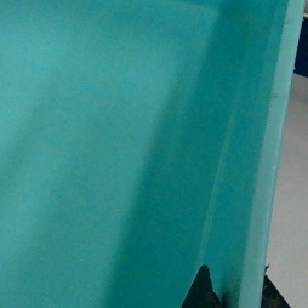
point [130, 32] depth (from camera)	9 inches.
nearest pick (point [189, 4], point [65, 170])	Point [65, 170].
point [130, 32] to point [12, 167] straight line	3 inches.
